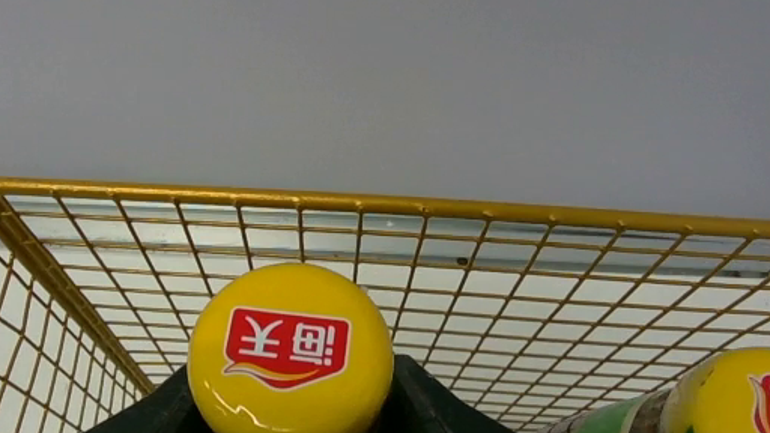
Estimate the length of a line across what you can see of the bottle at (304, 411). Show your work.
True span ≈ 3.0 cm
Edges: (200, 411), (379, 411)
Apparent span = 379 - 200 = 179 px
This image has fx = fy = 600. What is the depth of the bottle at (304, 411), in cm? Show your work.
Depth = focal length × true span / apparent span = 600 × 3.0 / 179 = 10.1 cm
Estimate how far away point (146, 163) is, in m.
0.378
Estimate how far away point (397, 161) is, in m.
0.359
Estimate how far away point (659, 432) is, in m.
0.127
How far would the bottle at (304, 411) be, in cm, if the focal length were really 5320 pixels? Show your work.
Depth = focal length × true span / apparent span = 5320 × 3.0 / 179 = 89.2 cm
